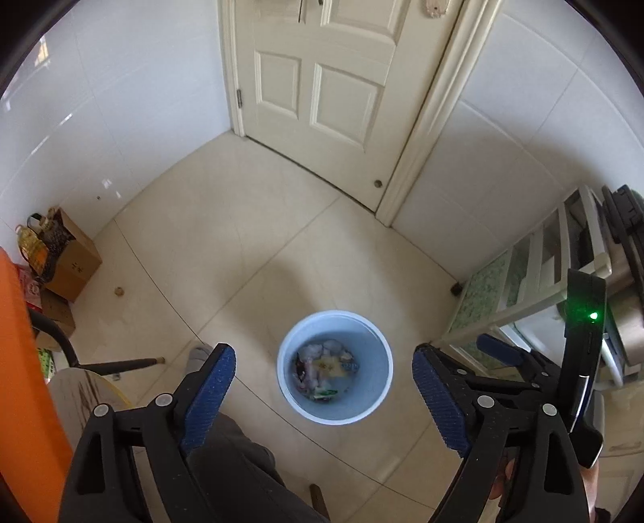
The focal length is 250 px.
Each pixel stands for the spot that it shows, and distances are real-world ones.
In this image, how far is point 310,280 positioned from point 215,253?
0.366m

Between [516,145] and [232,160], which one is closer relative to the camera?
[516,145]

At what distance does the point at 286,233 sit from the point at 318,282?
0.231m

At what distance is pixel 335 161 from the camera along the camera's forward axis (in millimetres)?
921

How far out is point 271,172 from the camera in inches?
42.42

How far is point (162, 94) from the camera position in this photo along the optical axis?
64.2 cm

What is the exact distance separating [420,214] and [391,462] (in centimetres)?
85.3

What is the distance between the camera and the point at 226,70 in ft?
2.503

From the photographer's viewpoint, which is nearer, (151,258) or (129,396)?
(129,396)

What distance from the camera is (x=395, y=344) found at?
802 mm

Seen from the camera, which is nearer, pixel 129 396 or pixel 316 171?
pixel 129 396

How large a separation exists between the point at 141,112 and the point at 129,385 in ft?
3.327

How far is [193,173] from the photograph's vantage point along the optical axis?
3.333 ft

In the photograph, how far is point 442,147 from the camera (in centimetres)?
56.1

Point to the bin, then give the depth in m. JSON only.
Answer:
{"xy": [335, 367], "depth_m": 0.693}

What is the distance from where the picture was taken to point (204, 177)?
101.3 cm

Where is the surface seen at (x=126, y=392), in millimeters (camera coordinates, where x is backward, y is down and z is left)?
(-595, 428, 678)

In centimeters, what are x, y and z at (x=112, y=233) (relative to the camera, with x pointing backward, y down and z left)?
(-82.7, -16.5, 93.6)
